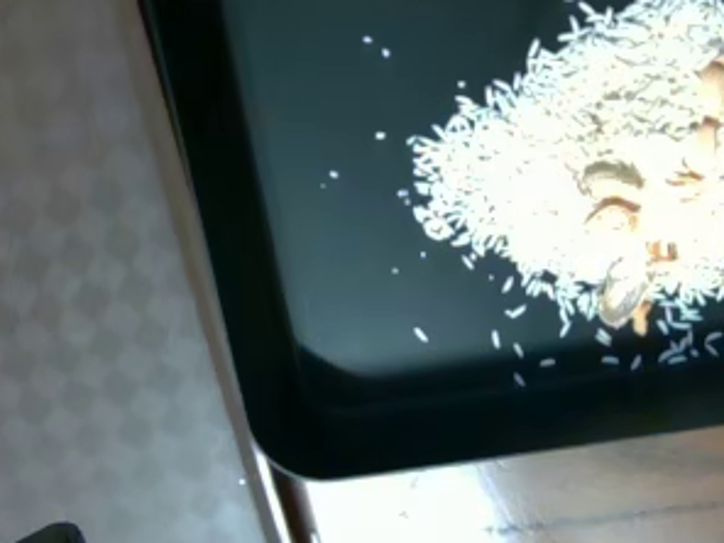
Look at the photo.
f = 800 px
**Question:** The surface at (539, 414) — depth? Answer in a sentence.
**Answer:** The camera is separated from the surface at (539, 414) by 285 mm.

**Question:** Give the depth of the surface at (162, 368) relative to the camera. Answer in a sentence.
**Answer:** The photo places the surface at (162, 368) at a depth of 313 mm.

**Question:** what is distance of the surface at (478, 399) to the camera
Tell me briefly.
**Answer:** The surface at (478, 399) sits 296 mm from the camera.

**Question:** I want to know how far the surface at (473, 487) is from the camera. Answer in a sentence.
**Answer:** The distance between the lens and the surface at (473, 487) is 307 mm.

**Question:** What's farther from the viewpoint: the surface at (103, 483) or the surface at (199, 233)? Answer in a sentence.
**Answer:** Between the surface at (103, 483) and the surface at (199, 233), the one lying at greater depth is the surface at (103, 483).

